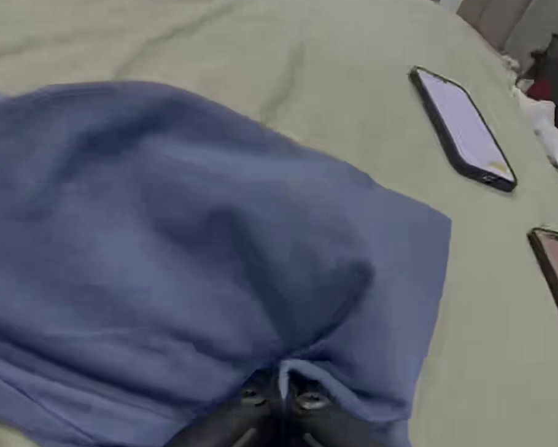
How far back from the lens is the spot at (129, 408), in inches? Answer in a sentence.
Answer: The distance from the camera to the spot at (129, 408) is 3.6 in.
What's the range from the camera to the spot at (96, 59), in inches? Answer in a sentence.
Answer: The distance between the lens and the spot at (96, 59) is 7.4 in.
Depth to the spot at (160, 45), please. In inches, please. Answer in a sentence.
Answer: The estimated depth of the spot at (160, 45) from the camera is 8.5 in.
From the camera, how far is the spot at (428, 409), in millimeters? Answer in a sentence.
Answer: The camera is separated from the spot at (428, 409) by 121 mm.
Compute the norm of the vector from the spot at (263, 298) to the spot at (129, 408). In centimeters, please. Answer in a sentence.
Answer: The actual distance between the spot at (263, 298) and the spot at (129, 408) is close to 5.9 cm.
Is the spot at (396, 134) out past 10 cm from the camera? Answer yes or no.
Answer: Yes
